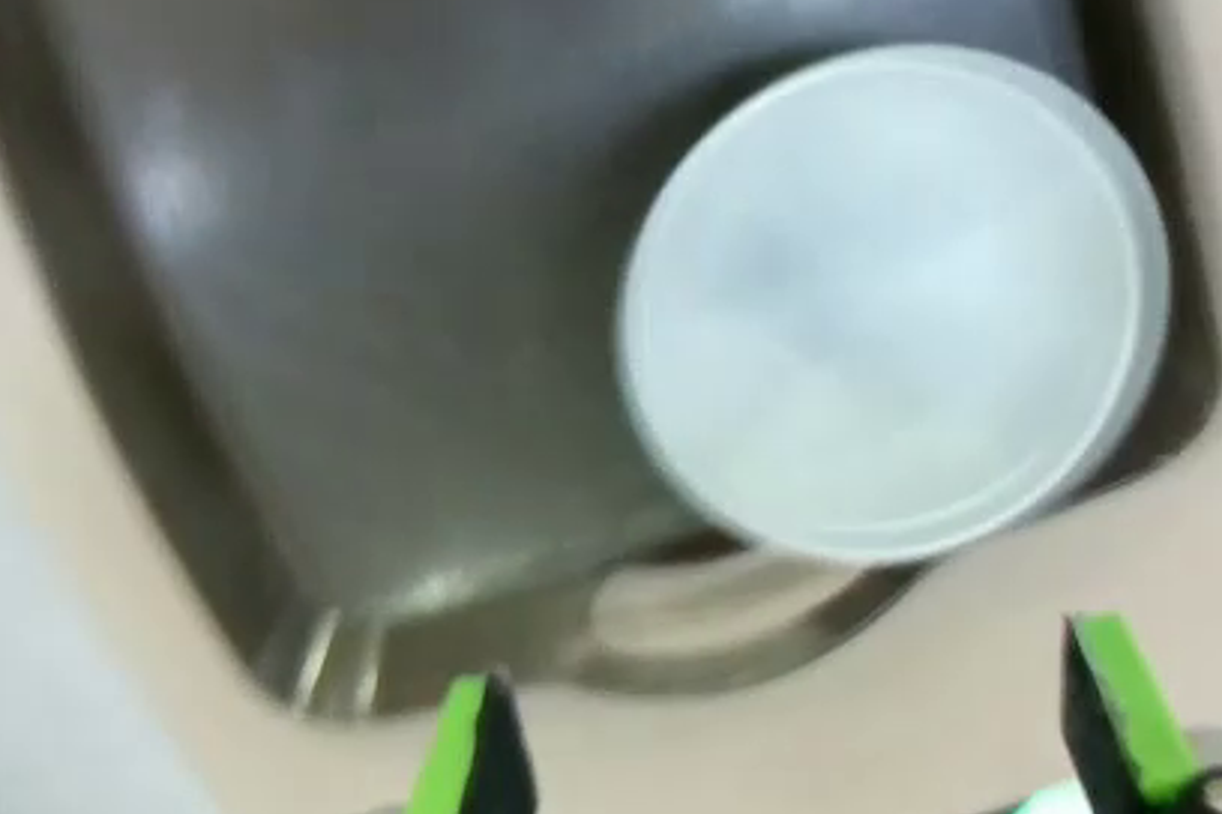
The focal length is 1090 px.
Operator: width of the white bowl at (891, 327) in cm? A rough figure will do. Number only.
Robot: 15
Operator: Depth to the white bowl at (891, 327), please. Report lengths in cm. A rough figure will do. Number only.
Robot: 29
